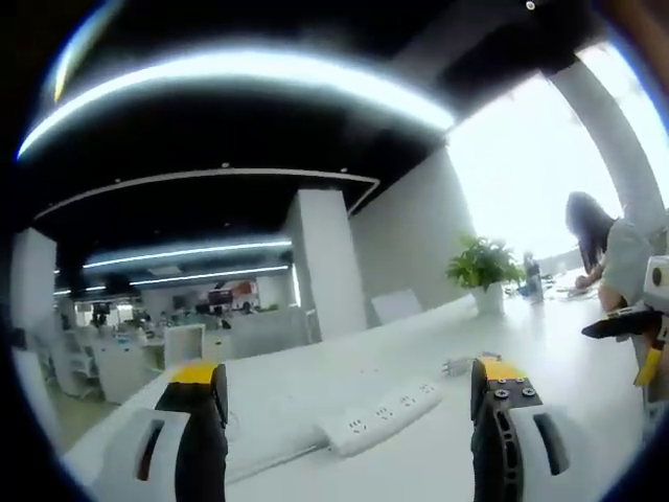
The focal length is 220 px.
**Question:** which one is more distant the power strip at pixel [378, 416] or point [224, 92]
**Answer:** The more distant is point [224, 92].

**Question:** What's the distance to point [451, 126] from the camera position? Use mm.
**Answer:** Close to 2203 mm.

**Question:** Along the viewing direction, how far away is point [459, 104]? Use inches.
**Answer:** Roughly 73.4 in from the viewpoint.

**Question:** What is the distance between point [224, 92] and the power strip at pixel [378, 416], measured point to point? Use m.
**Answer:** Best guess: 2.593 m.

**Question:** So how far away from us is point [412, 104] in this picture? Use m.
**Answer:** Estimated at 1.923 m.

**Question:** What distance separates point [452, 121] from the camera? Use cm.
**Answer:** It's 215.4 cm away.

